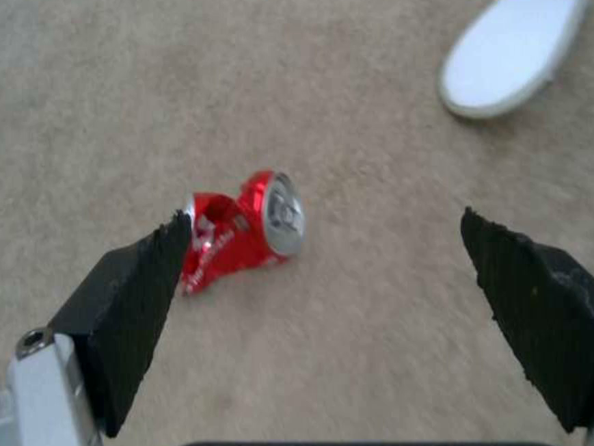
closer: the spot at (106, 35) or the spot at (276, 271) ... the spot at (276, 271)
closer: the spot at (43, 124) or the spot at (266, 293) ... the spot at (266, 293)
the spot at (52, 202) z-depth ... 0.348 metres
range the spot at (276, 271) to the spot at (407, 178) ... 0.154 metres
camera depth of the spot at (407, 178) ... 0.342 metres
